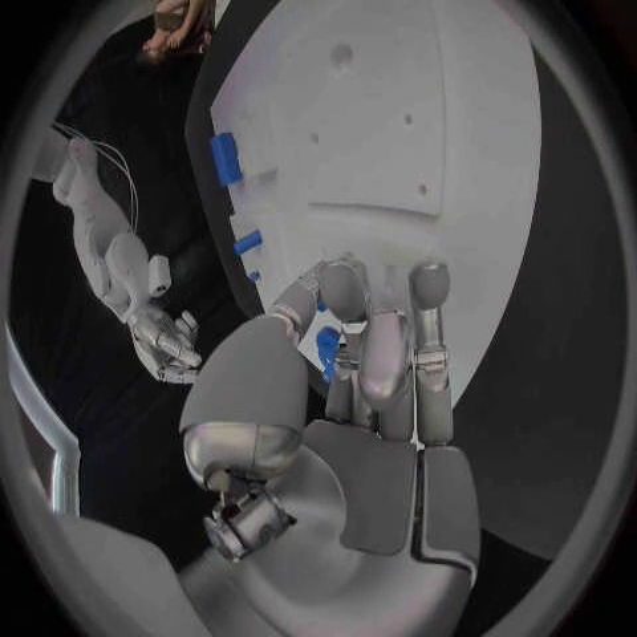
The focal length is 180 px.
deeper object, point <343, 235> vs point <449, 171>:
Point <343, 235>.
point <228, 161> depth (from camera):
18.4 centimeters.
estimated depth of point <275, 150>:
14.4 centimeters.
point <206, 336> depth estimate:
106.3 centimeters.
